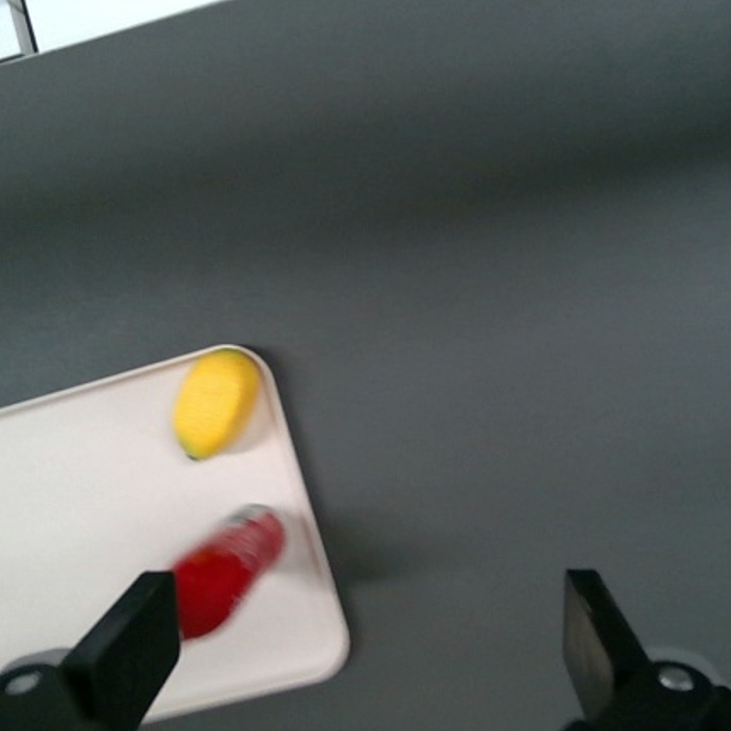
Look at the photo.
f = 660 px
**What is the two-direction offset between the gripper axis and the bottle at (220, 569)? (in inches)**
Move the gripper 4 in to the left and 4 in down.

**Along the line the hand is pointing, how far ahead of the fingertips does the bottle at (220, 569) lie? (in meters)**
Around 0.22 m forward.

